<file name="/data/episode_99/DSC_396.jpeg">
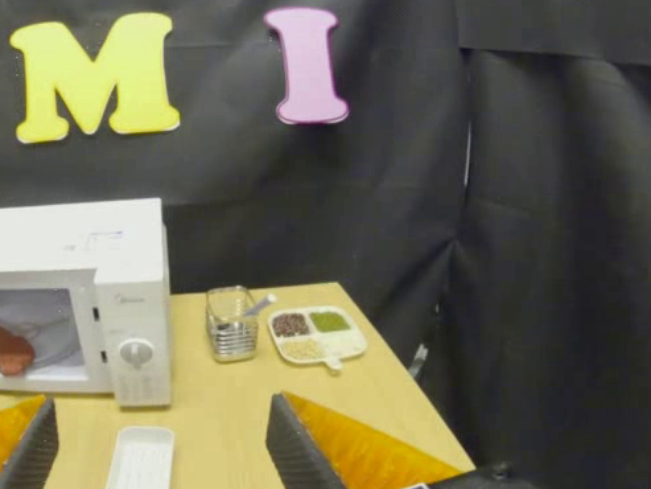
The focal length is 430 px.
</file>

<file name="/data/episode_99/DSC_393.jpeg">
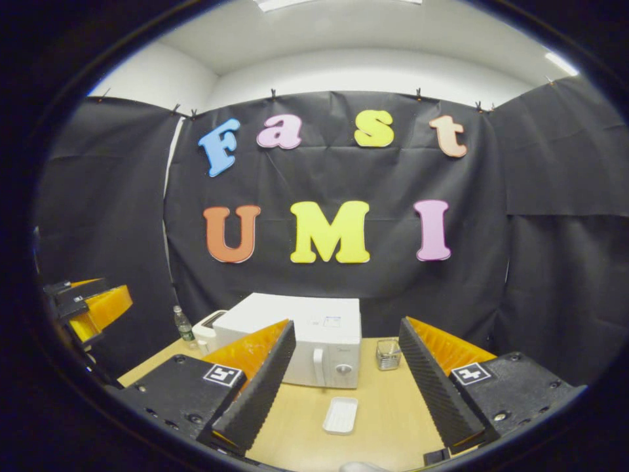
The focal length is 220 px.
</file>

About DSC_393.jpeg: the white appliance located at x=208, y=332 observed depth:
569 mm
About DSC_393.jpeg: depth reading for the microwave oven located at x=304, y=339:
455 mm
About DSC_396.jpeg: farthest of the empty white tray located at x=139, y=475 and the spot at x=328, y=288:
the spot at x=328, y=288
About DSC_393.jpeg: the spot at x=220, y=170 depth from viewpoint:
952 mm
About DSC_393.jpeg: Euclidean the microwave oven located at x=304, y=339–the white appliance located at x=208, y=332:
368 mm
